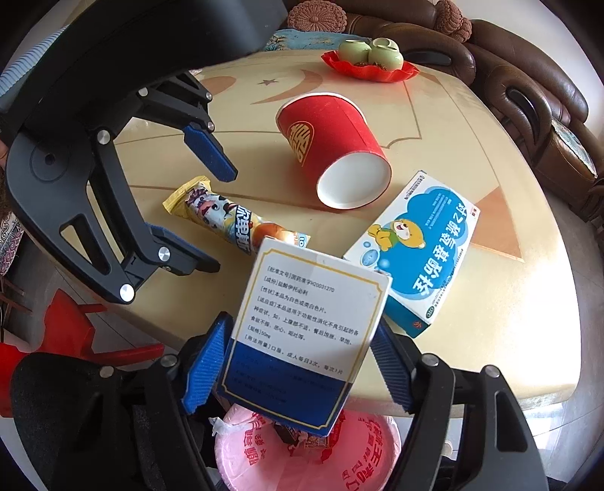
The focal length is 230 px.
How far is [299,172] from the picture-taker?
18.8 cm

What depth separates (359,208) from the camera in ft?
0.54

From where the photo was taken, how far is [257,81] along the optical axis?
0.34 meters

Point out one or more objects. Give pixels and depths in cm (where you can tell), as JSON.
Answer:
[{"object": "beige table", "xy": [491, 340]}, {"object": "red stool", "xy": [64, 329]}, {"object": "pink-lined trash bin", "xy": [309, 453], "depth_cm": 39.3}]

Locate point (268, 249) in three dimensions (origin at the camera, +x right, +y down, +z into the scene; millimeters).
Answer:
(-14, -2, 102)

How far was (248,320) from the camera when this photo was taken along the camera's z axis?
0.10 metres

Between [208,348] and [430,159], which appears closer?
[208,348]

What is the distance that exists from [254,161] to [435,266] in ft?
0.57

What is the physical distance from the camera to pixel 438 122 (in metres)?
0.24

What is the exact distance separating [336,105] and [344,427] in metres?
0.55

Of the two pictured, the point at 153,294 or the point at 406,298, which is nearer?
the point at 406,298

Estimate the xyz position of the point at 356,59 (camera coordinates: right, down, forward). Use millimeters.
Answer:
(107, -364, 307)

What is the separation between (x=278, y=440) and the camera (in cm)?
37.9

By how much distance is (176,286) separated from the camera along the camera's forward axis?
0.14m

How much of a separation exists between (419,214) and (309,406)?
127 mm

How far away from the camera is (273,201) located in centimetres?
17.3

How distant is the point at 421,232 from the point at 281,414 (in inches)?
4.95

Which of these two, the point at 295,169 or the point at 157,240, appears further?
the point at 295,169
